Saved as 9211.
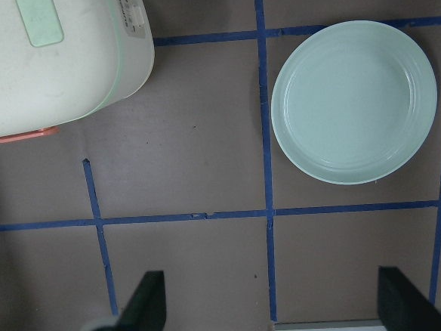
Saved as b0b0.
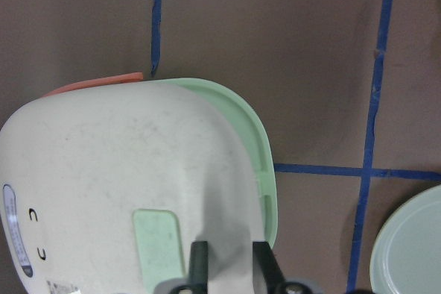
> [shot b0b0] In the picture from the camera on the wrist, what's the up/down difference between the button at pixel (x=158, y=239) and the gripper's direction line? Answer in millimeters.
up 8
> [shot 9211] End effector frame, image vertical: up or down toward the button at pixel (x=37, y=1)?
up
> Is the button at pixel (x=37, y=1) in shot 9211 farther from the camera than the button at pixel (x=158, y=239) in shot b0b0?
yes
